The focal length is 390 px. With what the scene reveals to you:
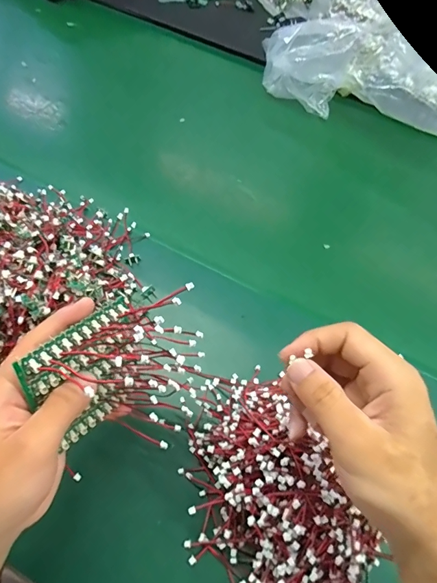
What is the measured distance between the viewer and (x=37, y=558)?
0.281 m

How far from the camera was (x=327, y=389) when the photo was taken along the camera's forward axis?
0.211m

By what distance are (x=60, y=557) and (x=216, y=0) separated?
0.865 m

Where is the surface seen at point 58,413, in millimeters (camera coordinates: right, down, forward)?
(-94, 71, 228)

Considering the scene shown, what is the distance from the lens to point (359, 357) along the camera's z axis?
219mm

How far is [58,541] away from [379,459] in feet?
0.801

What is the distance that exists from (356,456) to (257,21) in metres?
0.775

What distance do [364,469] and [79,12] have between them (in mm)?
784

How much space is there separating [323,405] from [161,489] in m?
0.177

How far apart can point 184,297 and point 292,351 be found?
0.235 meters

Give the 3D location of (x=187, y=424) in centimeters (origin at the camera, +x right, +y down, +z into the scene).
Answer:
(-2.7, 11.4, 33.5)

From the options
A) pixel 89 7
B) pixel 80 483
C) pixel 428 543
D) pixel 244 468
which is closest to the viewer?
pixel 428 543

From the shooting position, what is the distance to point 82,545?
0.951 feet

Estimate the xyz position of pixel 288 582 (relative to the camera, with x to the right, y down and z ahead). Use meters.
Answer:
(0.048, 0.200, 0.269)

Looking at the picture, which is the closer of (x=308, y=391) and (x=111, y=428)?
(x=308, y=391)

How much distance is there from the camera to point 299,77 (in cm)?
56.6

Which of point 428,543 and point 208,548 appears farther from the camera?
point 208,548

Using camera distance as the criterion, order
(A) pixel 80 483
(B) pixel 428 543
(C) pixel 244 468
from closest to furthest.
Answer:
(B) pixel 428 543, (C) pixel 244 468, (A) pixel 80 483

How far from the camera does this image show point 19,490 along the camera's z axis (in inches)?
8.30

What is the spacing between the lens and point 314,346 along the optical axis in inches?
8.98

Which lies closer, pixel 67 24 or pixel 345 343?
pixel 345 343

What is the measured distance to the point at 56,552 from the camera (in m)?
0.285

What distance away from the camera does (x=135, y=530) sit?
298 millimetres
